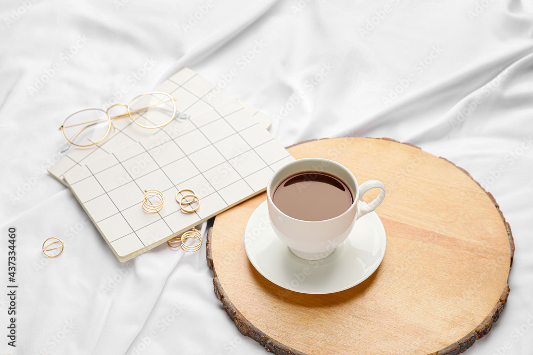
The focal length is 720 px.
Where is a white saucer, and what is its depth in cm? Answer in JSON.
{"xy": [315, 271], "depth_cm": 66.0}
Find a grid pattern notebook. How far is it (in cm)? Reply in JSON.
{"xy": [173, 167], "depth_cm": 78.2}
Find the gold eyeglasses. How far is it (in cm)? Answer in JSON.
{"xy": [103, 122], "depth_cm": 89.2}
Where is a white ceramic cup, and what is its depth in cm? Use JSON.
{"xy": [322, 230], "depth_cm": 61.5}
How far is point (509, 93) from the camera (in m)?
0.88
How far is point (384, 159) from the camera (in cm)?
76.4
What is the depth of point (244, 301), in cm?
65.6
